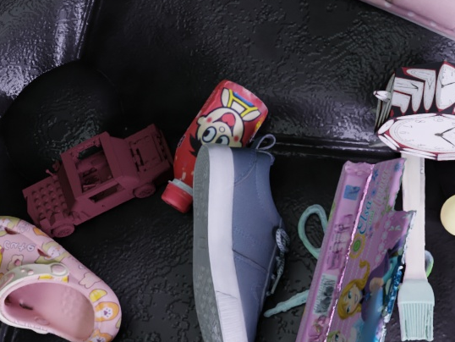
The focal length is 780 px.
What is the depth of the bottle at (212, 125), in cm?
79.9
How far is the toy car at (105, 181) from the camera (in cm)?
82.5
